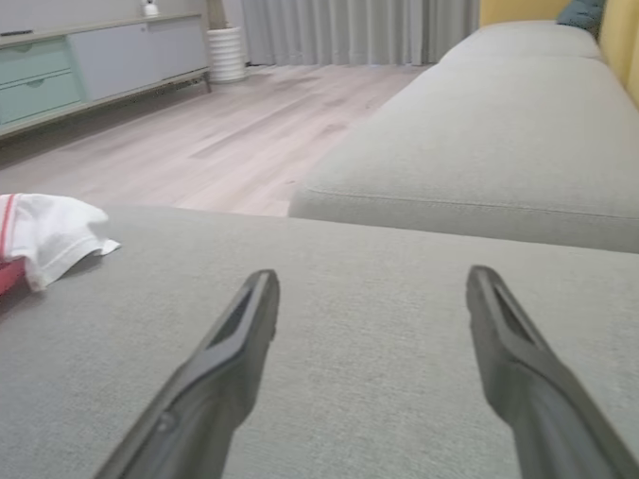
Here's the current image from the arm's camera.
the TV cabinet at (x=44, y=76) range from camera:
223.8 cm
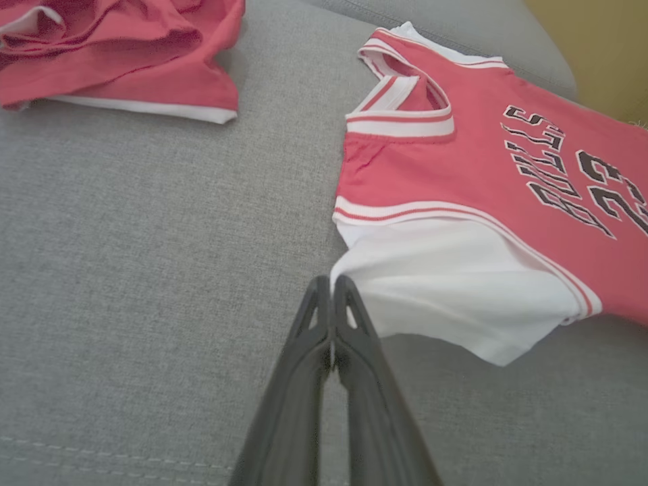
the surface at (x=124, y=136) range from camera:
19.1 cm
